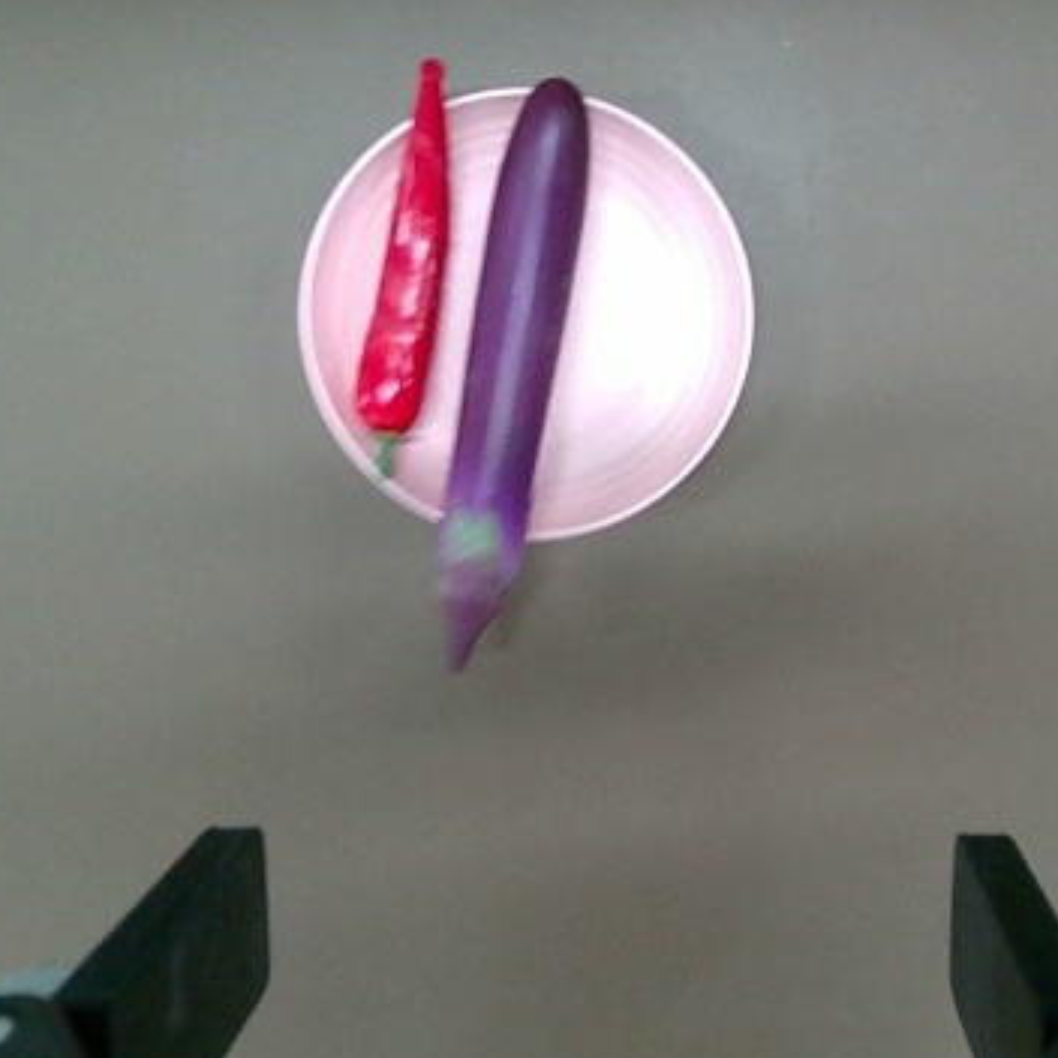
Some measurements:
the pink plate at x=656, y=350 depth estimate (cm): 53.2
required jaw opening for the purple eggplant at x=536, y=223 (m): 0.036
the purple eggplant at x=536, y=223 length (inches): 10.7
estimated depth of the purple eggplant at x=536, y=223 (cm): 49.3
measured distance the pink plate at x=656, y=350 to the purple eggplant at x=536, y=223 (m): 0.081
